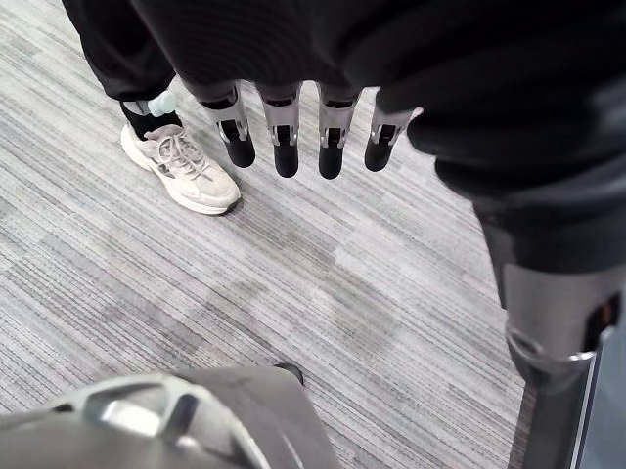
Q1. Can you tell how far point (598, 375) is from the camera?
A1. 0.478 m.

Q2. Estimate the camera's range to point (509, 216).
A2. 0.069 m.

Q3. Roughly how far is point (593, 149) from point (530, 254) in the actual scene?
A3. 0.027 m.

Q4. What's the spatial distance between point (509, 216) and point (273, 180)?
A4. 0.632 m.

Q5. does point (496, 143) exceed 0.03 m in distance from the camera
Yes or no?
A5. Yes.

